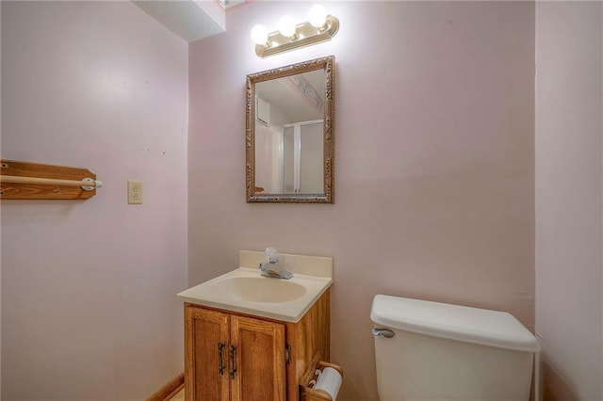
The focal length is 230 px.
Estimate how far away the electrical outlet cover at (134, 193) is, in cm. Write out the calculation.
Opposite edges: (135, 180), (135, 204)
Actual size ≈ 12.1 cm
Size in the image = 204 - 180 = 24 px
Depth = focal length · actual size / size in the image = 230 · 12.1 / 24 = 116.0 cm
